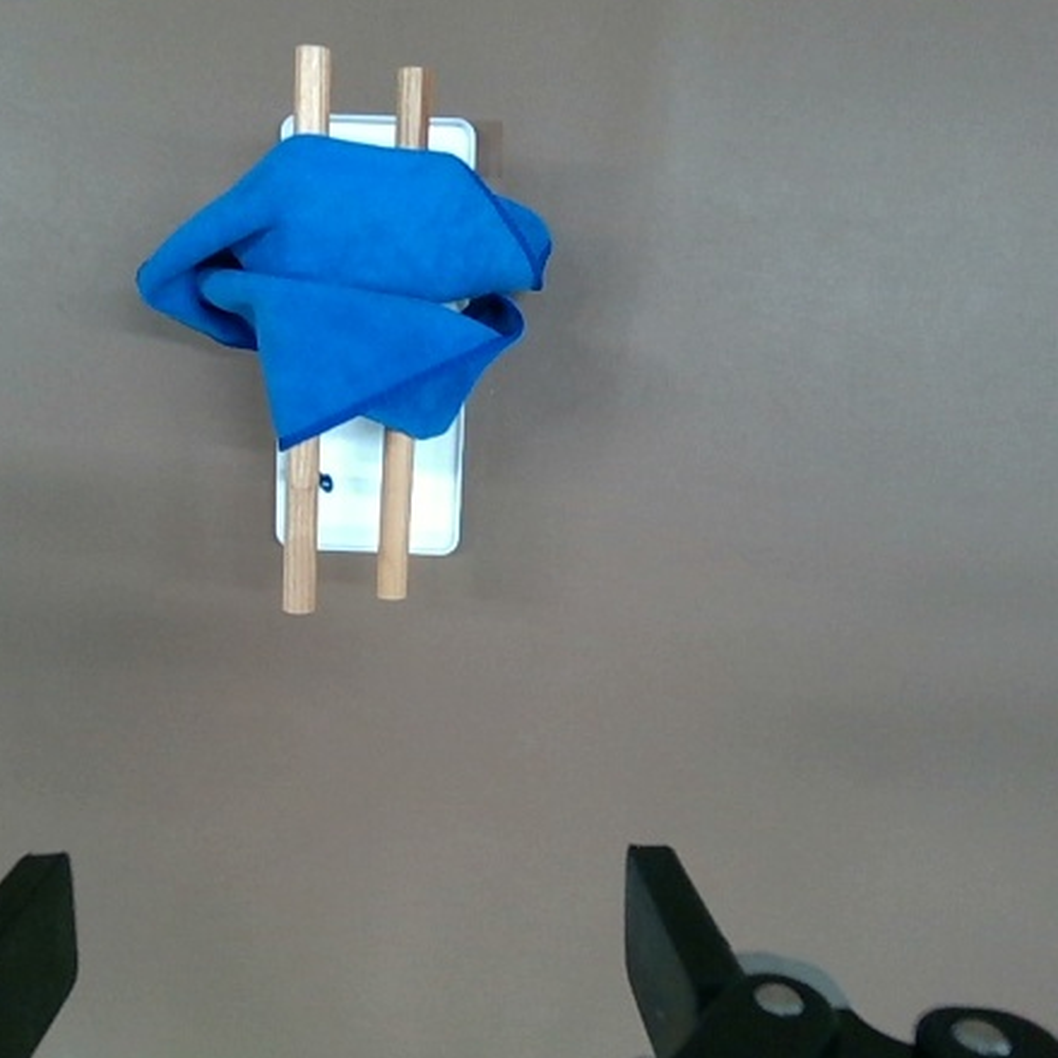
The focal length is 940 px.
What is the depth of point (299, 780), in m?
0.572
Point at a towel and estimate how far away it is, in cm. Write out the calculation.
Location: (323, 263)
Edges: (256, 164), (467, 394)
Apparent span = √((467 − 256)² + (394 − 164)²) = 312 px
Physical span ≈ 13.2 cm
Depth = focal length × physical span / apparent span = 940 × 13.2 / 312 = 39.8 cm
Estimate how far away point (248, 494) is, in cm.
54.3
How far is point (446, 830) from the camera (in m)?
0.574
